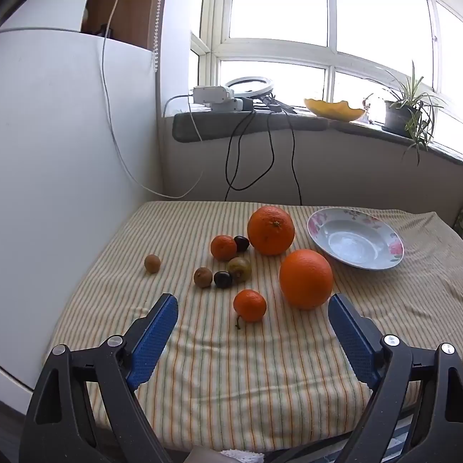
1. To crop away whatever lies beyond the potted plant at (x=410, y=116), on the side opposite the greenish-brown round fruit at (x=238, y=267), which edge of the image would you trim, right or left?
Right
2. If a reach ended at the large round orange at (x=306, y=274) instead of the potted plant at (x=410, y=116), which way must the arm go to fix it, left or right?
Right
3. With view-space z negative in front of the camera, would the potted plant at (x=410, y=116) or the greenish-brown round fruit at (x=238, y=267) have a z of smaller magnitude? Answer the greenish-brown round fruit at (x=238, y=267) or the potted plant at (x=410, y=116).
The greenish-brown round fruit
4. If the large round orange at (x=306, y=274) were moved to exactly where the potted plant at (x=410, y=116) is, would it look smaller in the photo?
Yes
